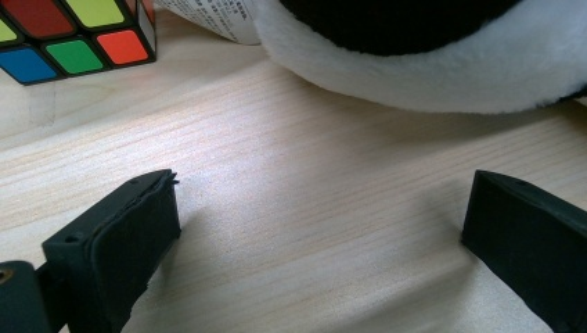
Query: What's the as-the-crow-flies distance from the point at [86, 110] to the point at [92, 129]? Answer in cm.
Result: 1.1cm
Query: depth from camera for the point at [197, 286]
A) 19.0cm
B) 9.4cm
Result: B
Query: Let me know the depth of the point at [357, 321].
A) 5.0cm
B) 29.1cm
C) 9.0cm
D) 16.2cm
Result: C
Query: So how far away from us is the point at [86, 110] in this picture?
A) 12.2cm
B) 46.9cm
C) 23.9cm
Result: A
Query: closest to cam between the point at [476, 186] and the point at [92, 129]?
A) the point at [92, 129]
B) the point at [476, 186]
Result: B
Query: How far does the point at [460, 57] lie from the point of view of this shot?
A) 3.7cm
B) 5.8cm
C) 2.3cm
D) 9.1cm
Result: B
Query: How far is the point at [460, 57] from the point at [476, 186]?
A) 7.5cm
B) 3.9cm
Result: B
